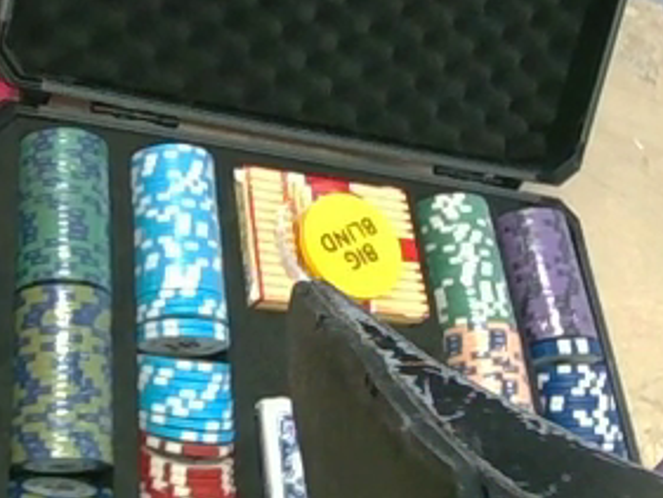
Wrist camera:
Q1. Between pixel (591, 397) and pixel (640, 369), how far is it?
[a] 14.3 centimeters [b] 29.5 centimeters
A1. a

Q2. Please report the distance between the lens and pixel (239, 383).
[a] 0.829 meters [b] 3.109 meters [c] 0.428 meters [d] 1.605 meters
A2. c

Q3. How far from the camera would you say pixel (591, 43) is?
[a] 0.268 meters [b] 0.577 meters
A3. b

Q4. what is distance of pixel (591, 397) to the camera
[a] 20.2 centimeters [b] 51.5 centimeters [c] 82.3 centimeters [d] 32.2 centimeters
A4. b

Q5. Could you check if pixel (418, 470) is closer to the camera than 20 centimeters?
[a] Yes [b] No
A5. a

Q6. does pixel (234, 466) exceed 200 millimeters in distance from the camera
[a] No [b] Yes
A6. b

